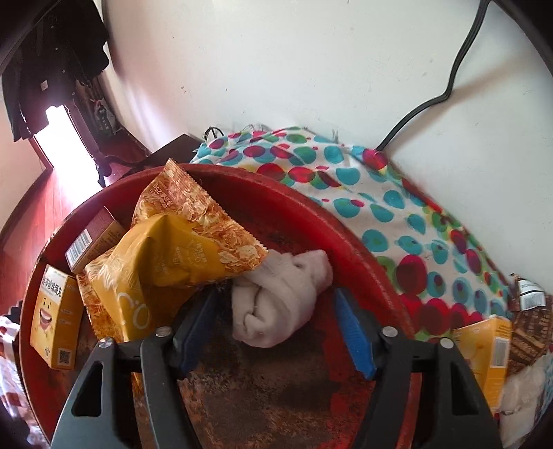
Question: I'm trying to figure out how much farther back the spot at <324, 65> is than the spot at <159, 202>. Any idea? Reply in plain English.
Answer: By about 3.3 centimeters.

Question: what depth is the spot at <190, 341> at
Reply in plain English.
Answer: The depth is 7.0 centimeters.

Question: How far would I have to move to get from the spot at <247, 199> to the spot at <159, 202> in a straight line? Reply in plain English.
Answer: Close to 6.6 centimeters.

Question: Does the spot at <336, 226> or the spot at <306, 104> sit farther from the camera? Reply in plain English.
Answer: I'd go with the spot at <306, 104>.

